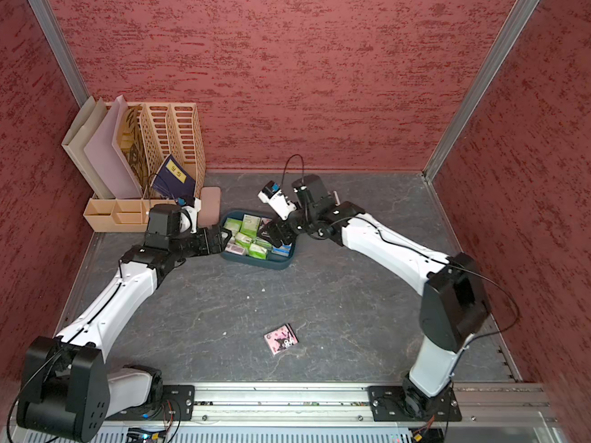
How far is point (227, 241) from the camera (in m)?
0.806
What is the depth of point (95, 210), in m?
1.060
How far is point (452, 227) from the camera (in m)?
1.142
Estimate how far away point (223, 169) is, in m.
1.275
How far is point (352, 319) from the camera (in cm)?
88.6
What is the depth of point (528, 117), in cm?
82.2
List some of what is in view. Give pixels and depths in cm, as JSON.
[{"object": "dark blue booklet", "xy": [174, 180], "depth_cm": 107.9}, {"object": "gold patterned book", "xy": [128, 142], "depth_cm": 100.5}, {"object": "lilac folder", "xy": [100, 151], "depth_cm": 92.6}, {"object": "aluminium front rail", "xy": [509, 406], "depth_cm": 76.5}, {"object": "beige folder", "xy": [87, 119], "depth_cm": 93.7}]
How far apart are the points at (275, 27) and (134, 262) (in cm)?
68.6
